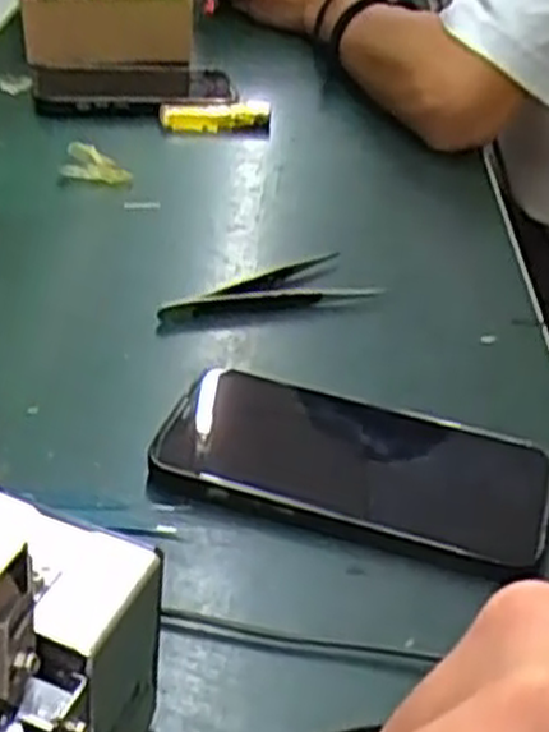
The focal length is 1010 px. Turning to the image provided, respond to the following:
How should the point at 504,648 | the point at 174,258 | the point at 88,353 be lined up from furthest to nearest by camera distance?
the point at 174,258, the point at 88,353, the point at 504,648

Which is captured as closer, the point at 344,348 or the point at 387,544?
the point at 387,544

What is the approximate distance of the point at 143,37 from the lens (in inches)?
33.42

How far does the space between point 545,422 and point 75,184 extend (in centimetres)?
34.2

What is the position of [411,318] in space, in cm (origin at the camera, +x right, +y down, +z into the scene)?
(7.3, -2.5, 54.3)

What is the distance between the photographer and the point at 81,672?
0.810 feet

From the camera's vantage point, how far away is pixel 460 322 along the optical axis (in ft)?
1.783

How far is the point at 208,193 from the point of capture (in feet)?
2.135

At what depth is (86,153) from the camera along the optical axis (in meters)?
0.654

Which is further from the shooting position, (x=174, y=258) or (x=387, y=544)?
(x=174, y=258)

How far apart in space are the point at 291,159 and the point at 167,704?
1.485 ft

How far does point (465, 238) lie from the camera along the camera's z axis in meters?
0.630

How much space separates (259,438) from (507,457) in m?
0.108

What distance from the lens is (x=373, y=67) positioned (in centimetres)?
76.9

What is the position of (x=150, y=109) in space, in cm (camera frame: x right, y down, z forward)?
(-9.0, -18.4, 74.3)

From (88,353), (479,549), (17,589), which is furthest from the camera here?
(88,353)

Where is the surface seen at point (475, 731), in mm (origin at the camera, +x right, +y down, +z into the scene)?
(36, 65, 177)

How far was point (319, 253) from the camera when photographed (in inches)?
22.80

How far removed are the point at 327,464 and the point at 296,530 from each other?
0.032 metres

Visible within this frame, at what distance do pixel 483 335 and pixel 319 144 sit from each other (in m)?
0.241

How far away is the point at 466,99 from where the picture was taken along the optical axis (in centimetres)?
72.2

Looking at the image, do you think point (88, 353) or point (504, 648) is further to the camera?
point (88, 353)

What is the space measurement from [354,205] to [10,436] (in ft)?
0.967
